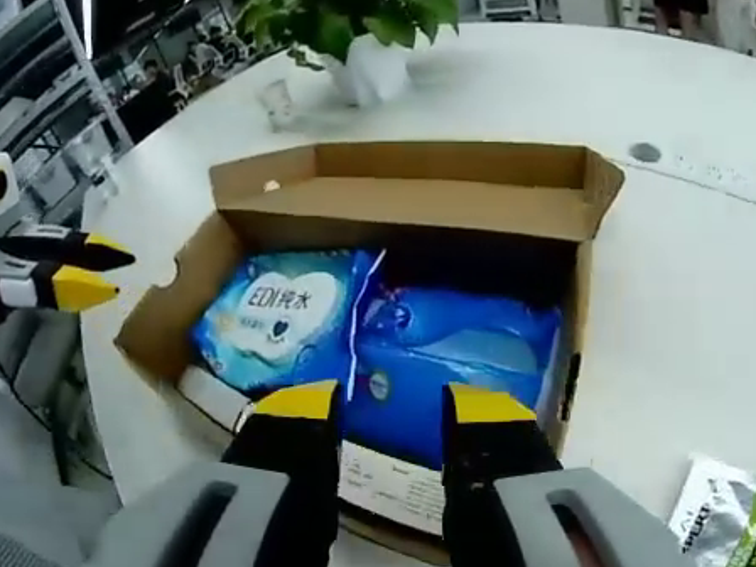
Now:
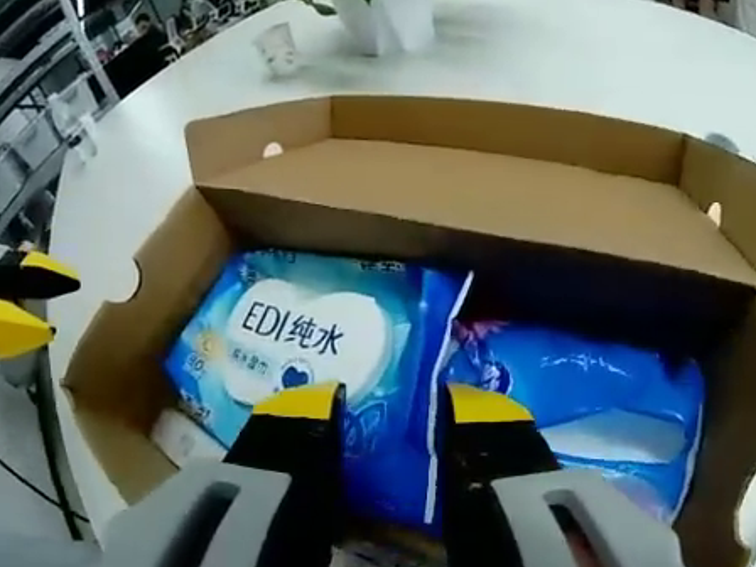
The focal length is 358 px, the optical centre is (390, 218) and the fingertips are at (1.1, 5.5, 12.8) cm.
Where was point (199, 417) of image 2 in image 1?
[215, 369]
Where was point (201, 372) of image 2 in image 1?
[218, 339]
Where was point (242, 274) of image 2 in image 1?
[250, 271]
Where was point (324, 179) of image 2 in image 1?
[311, 200]
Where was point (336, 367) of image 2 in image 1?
[306, 316]
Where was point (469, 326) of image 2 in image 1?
[393, 289]
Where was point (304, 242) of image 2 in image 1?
[293, 244]
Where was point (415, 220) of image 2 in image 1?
[370, 221]
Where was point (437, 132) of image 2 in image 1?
[396, 167]
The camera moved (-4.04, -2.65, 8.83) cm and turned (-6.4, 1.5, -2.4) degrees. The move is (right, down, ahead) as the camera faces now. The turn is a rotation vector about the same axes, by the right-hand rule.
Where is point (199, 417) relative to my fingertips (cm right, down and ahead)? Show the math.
Same point in image 1: (215, 369)
Lens distortion: too large to triangulate
Depth by eye ≈ 15.5 cm
Right of the camera ≈ -10.5 cm
Down from the camera ≈ 11.1 cm
Offset = (right, down, depth) - fingertips = (-10.5, 11.1, 15.5) - (1.1, 5.5, 12.8) = (-11.6, 5.6, 2.7) cm
Would closing now pinch that exact spot? no
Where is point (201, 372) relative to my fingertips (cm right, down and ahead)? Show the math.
Same point in image 1: (218, 339)
Lens distortion: too large to triangulate
Depth by eye ≈ 17.2 cm
Right of the camera ≈ -10.9 cm
Down from the camera ≈ 8.9 cm
Offset = (right, down, depth) - fingertips = (-10.9, 8.9, 17.2) - (1.1, 5.5, 12.8) = (-12.0, 3.4, 4.4) cm
Would closing now pinch that exact spot? no
